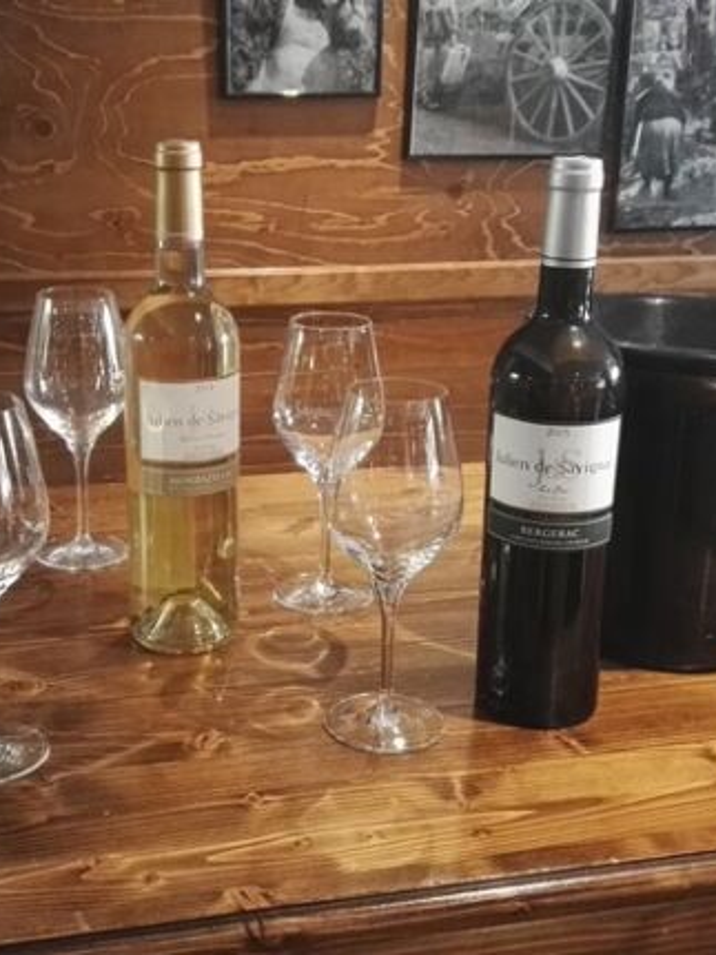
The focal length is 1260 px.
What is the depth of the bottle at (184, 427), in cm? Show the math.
Opposite edges: (184, 141), (184, 654)
Physical size: about 32.6 cm
Size in pixels = 654 - 141 = 513 px
Distance from the camera = focal length * physical size / size in pixels = 1260 * 32.6 / 513 = 80.1 cm
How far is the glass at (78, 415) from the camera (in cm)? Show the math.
Opposite edges: (73, 285), (76, 573)
Physical size: about 21.7 cm
Size in pixels = sqrt((76 - 73)^2 + (573 - 285)^2) = 288 px
Distance from the camera = focal length * physical size / size in pixels = 1260 * 21.7 / 288 = 94.9 cm
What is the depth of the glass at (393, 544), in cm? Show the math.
Opposite edges: (400, 378), (391, 754)
Physical size: about 21.0 cm
Size in pixels = sqrt((400 - 391)^2 + (754 - 378)^2) = 376 px
Distance from the camera = focal length * physical size / size in pixels = 1260 * 21.0 / 376 = 70.4 cm
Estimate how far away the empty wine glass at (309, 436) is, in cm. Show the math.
Opposite edges: (330, 311), (316, 615)
Physical size: about 21.4 cm
Size in pixels = sqrt((330 - 316)^2 + (615 - 311)^2) = 304 px
Distance from the camera = focal length * physical size / size in pixels = 1260 * 21.4 / 304 = 88.7 cm
